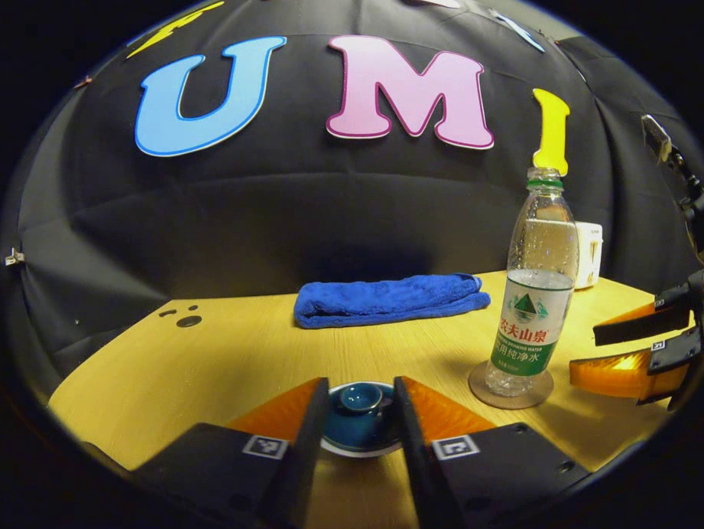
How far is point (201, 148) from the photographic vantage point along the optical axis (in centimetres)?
31.3

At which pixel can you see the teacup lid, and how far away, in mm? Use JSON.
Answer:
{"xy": [360, 399], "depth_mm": 120}

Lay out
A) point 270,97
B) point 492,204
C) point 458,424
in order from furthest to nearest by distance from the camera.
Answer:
1. point 492,204
2. point 270,97
3. point 458,424

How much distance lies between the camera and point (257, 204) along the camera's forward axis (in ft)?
1.313

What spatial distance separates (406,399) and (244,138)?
0.457m

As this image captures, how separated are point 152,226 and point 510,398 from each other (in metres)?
0.643

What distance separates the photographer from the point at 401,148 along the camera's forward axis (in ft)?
1.272

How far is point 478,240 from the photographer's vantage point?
0.487 metres

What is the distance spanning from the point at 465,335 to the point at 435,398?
22.7 cm

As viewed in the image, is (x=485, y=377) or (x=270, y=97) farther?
(x=270, y=97)

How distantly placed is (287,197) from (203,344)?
0.313 meters

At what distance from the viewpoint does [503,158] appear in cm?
40.1

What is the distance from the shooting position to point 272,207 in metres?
0.408

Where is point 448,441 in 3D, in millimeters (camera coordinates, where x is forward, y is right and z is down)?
(63, 36, 76)

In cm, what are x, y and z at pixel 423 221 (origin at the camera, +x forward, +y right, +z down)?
(45.3, 13.9, -9.5)

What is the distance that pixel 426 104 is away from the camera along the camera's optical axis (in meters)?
0.350

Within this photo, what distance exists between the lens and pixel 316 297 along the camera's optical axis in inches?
16.78

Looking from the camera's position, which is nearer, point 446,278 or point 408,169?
point 408,169
